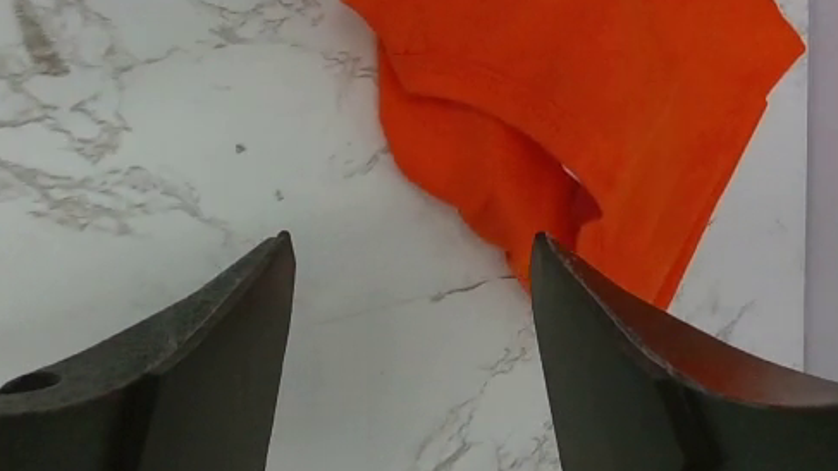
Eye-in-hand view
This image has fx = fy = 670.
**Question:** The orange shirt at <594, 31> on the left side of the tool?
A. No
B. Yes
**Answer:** A.

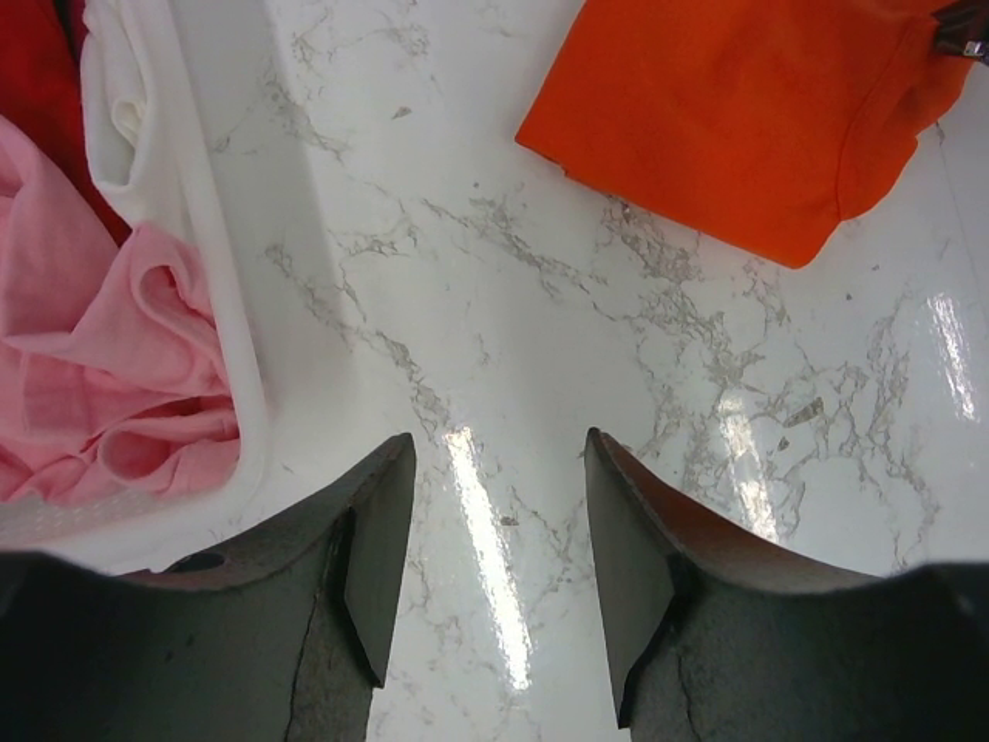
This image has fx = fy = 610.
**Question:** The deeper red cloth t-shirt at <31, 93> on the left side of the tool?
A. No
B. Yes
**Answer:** B.

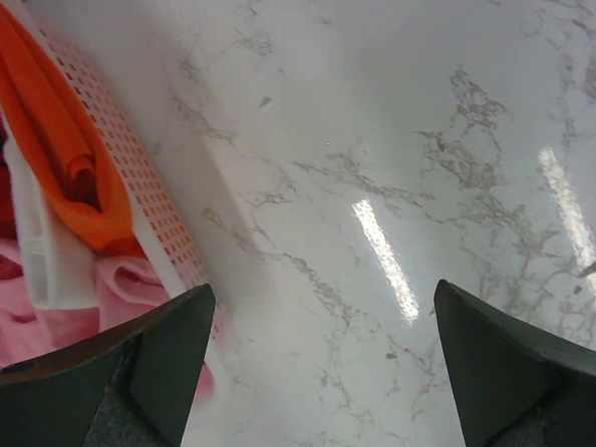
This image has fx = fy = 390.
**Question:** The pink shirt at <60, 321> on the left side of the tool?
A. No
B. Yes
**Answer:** B.

